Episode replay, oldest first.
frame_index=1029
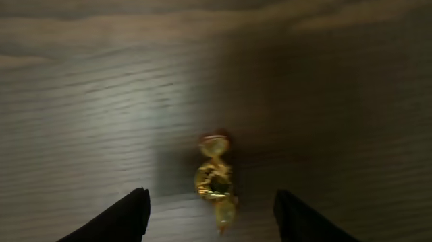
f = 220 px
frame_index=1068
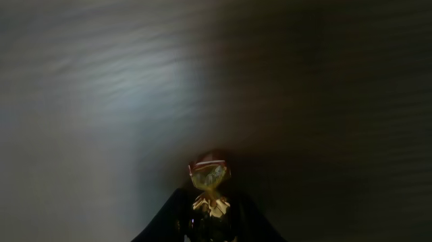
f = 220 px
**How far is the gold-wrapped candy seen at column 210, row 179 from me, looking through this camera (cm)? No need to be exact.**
8

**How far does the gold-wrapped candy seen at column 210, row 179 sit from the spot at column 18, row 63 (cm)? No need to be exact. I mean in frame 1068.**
9

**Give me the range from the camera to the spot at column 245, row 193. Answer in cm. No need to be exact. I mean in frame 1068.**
10

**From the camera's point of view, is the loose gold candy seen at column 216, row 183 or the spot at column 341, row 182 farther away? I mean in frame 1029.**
spot at column 341, row 182

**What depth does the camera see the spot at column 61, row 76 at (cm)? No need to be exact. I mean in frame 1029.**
12

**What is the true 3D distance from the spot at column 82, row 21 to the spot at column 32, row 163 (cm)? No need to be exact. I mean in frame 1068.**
6

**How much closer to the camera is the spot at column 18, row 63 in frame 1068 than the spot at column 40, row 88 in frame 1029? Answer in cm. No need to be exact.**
4

